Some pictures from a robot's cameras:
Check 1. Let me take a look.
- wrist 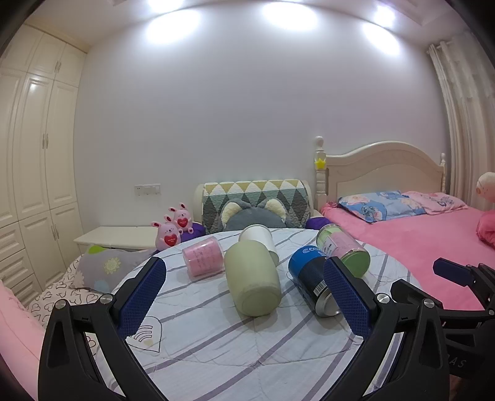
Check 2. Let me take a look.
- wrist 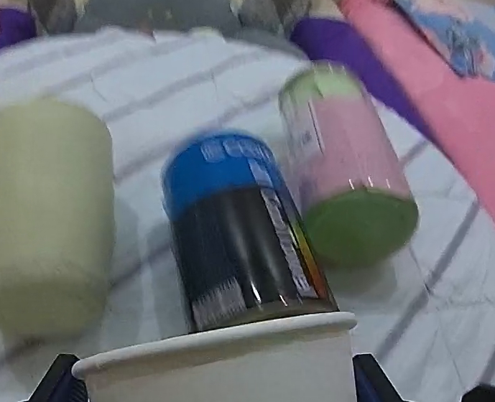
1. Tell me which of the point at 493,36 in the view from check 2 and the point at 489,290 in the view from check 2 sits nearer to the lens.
the point at 489,290 in the view from check 2
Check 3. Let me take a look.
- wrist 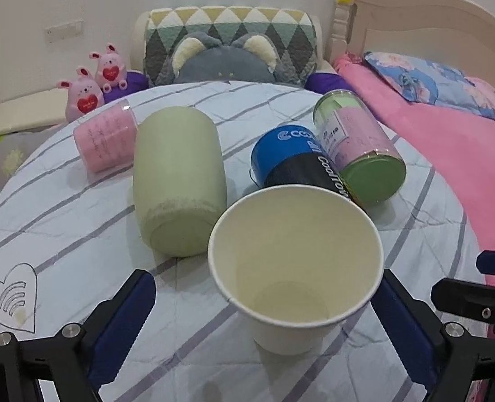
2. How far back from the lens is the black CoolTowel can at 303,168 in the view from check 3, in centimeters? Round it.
19 cm
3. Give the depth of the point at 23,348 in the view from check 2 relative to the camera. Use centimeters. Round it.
18 cm
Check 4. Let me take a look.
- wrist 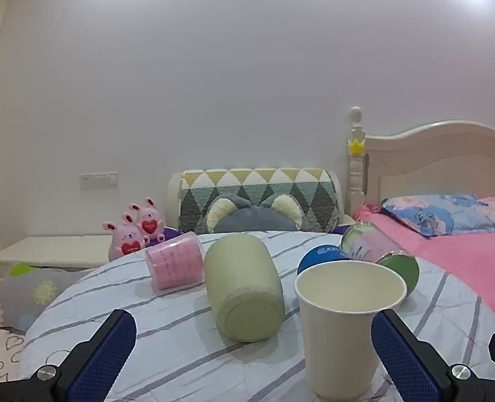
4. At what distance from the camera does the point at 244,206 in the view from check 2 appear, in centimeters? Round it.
19 cm
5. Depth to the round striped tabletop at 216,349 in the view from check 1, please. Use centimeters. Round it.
17 cm
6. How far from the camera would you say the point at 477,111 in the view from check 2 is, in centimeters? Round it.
76 cm
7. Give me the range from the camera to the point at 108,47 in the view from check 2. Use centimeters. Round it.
42 cm
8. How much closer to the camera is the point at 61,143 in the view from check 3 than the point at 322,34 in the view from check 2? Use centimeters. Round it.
58 cm
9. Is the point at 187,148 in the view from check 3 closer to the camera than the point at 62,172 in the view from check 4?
yes
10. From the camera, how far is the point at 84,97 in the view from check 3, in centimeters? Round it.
57 cm
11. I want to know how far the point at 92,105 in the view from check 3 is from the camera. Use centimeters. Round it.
59 cm
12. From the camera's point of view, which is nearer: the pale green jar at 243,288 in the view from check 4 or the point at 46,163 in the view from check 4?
the pale green jar at 243,288 in the view from check 4
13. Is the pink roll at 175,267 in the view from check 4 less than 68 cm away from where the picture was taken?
yes
